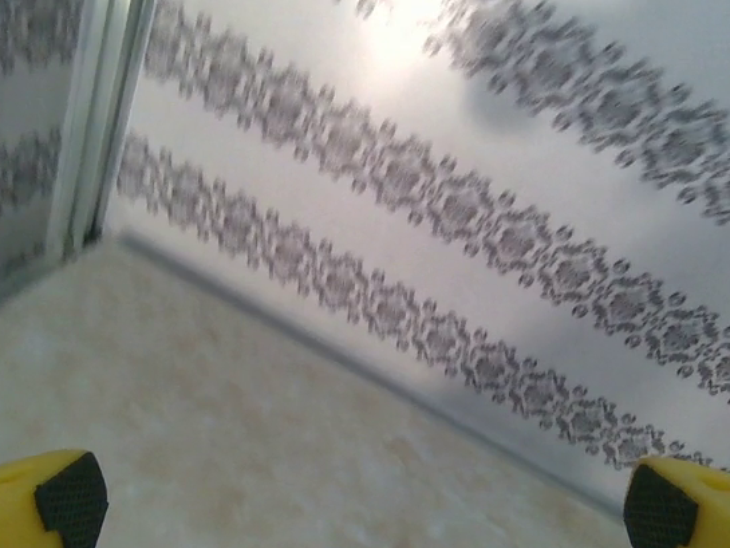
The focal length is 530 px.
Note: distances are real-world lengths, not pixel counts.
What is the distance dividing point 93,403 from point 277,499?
16.1 cm

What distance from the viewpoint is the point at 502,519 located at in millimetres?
487

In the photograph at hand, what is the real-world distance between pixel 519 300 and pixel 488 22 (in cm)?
24.5

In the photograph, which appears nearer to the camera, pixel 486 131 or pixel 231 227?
pixel 486 131

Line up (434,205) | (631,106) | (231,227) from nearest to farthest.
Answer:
(631,106) < (434,205) < (231,227)

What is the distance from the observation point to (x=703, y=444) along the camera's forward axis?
53.5 centimetres

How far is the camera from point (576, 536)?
1.672 ft

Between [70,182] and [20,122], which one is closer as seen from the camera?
[20,122]

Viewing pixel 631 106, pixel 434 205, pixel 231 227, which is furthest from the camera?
pixel 231 227

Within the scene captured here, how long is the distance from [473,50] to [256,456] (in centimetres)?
36.7

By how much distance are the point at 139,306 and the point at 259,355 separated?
4.78 inches

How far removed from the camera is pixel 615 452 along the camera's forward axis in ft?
1.849

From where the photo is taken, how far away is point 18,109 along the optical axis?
16.33 inches

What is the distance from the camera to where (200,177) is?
51.7 cm

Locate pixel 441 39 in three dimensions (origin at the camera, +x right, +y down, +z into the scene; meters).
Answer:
(0.059, -0.183, 0.416)

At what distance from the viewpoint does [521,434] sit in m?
0.579

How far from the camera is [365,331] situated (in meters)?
0.561

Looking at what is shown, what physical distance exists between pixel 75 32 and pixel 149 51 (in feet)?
0.193

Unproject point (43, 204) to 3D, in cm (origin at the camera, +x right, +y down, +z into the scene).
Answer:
(-31.2, -6.7, 50.5)

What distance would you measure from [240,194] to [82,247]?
0.617 feet

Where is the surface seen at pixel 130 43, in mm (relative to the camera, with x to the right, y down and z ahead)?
(-205, -201, 460)

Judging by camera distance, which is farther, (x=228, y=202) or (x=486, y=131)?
(x=228, y=202)

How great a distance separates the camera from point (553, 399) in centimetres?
54.9
